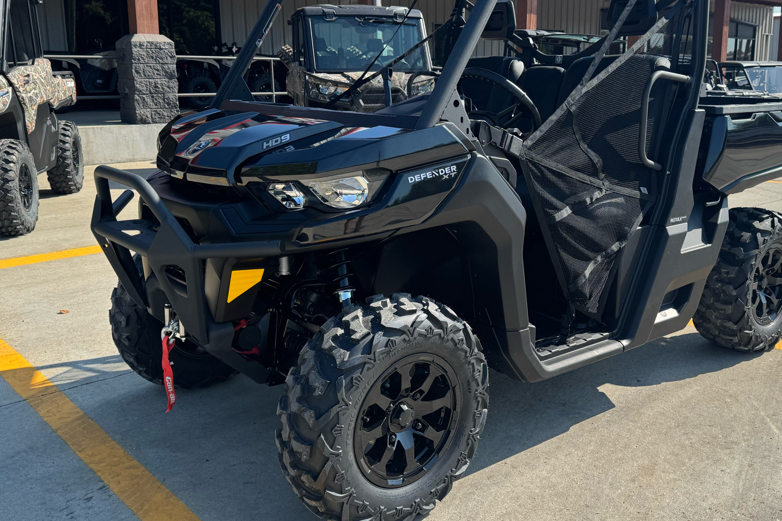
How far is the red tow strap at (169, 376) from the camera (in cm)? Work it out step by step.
Edges: (163, 331), (169, 411)
Physical span: about 27.3 cm
Apparent span = sqrt((169 - 163)^2 + (411 - 331)^2) = 80 px
Focal length: about 780 px
Depth = focal length * physical span / apparent span = 780 * 27.3 / 80 = 266.2 cm
